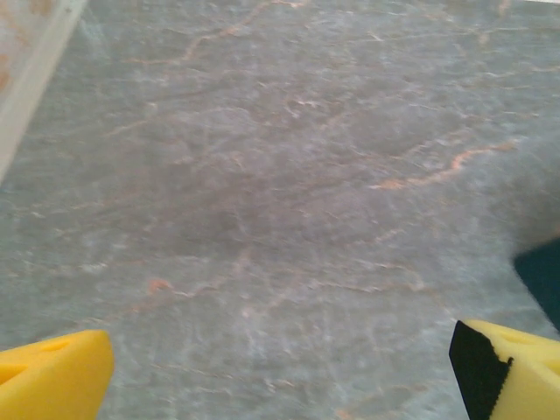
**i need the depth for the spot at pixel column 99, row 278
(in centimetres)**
The spot at pixel column 99, row 278 sits about 29.5 cm away.

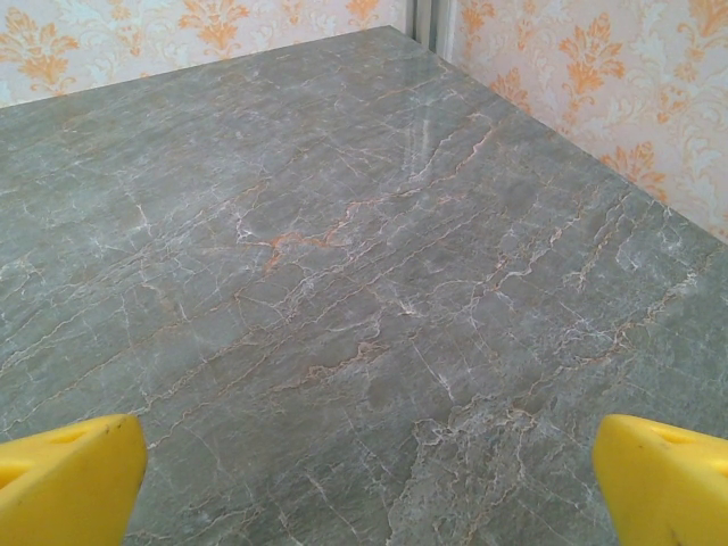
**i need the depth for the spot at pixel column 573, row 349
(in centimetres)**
The spot at pixel column 573, row 349 sits about 19.0 cm away.

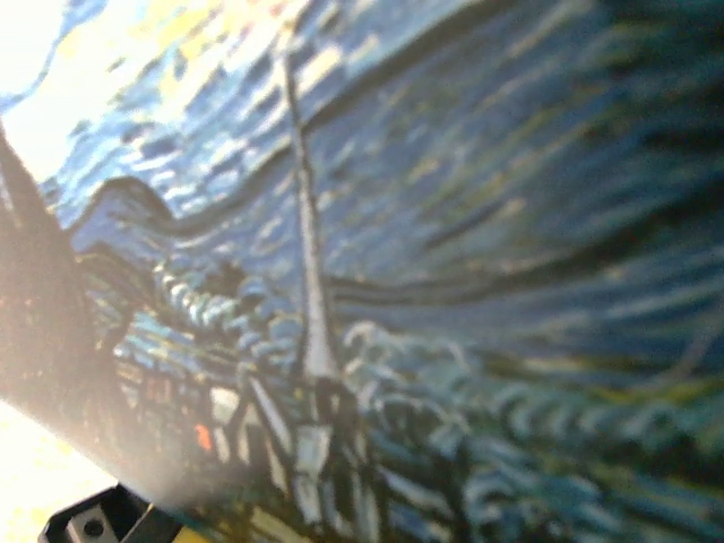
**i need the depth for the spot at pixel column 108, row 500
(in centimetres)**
The spot at pixel column 108, row 500 sits about 14.7 cm away.

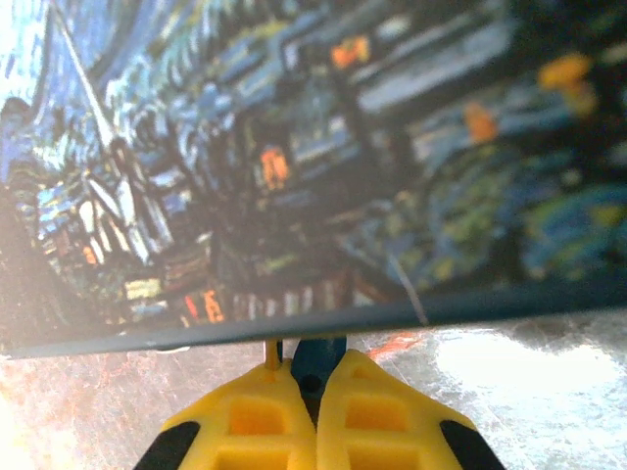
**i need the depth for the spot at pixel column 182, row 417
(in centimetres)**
The spot at pixel column 182, row 417 sits about 6.5 cm away.

